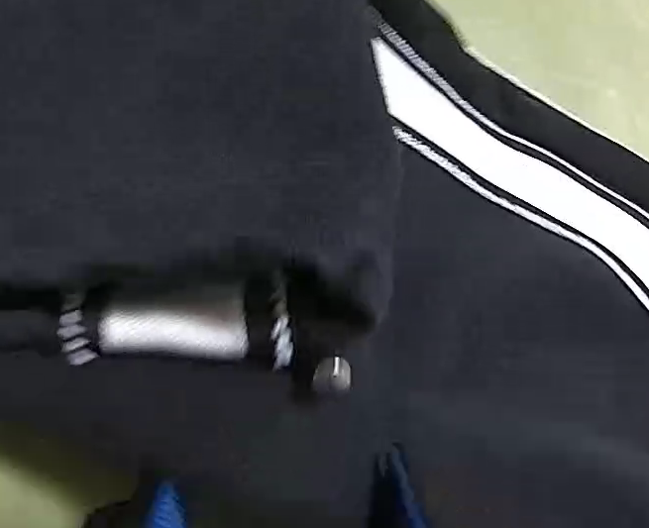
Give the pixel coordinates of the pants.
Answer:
(100, 89)

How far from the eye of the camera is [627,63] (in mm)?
426

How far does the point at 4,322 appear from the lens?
0.102m

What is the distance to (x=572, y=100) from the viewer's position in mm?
327

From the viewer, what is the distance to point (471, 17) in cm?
31.6

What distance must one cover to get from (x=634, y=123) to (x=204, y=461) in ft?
1.219

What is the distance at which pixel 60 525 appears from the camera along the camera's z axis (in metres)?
0.109

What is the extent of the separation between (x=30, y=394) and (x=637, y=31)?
582 mm

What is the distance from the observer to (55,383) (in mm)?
104

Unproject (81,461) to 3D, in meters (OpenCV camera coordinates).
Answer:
(-0.050, 0.041, 0.115)

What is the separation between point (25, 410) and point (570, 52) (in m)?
0.383

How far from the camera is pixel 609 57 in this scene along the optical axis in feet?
1.335

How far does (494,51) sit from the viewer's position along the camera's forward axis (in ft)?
1.008

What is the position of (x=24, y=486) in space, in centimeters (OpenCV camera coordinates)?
(-6.2, 4.6, 10.9)
